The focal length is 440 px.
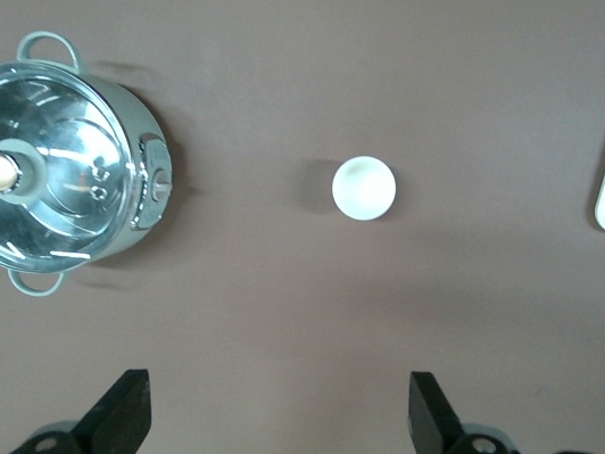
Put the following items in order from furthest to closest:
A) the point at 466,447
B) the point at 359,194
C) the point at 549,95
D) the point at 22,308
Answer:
the point at 22,308, the point at 549,95, the point at 359,194, the point at 466,447

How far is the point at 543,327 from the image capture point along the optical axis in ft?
2.093

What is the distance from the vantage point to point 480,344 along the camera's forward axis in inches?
25.45

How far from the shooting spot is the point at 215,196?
63.4cm

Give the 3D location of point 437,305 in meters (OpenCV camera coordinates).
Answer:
(0.197, 0.115, 0.641)

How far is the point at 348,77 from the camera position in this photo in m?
0.601

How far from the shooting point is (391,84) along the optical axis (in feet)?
1.968

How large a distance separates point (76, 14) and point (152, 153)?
253 millimetres

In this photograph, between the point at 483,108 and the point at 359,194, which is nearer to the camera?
the point at 359,194

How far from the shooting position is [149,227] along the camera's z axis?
574mm

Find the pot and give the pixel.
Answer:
(48, 181)

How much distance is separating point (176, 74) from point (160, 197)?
0.602ft

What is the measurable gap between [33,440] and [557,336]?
2.294 feet

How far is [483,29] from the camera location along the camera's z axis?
58.4cm

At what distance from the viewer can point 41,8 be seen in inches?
23.93

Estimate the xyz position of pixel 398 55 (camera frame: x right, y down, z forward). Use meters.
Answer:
(0.130, -0.232, 0.594)

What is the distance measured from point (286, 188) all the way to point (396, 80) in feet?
0.694

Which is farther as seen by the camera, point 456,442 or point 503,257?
point 503,257
